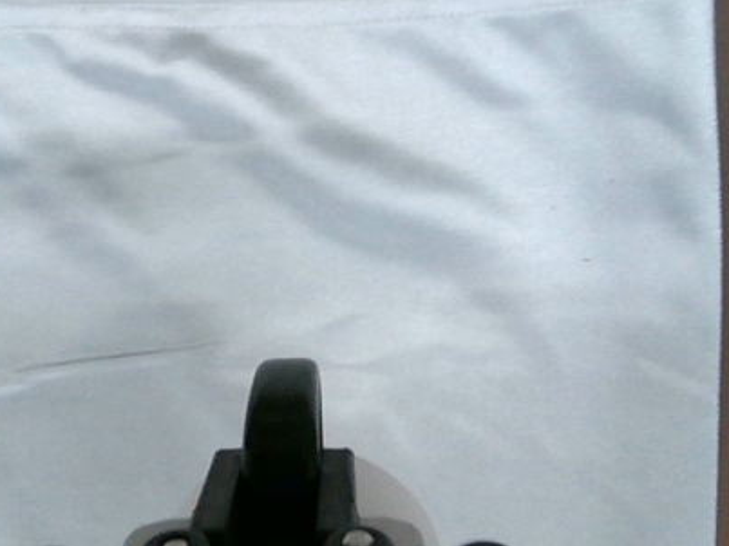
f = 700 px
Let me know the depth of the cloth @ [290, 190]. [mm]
276 mm
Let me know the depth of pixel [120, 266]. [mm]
283 mm
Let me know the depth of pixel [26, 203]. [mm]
278 mm
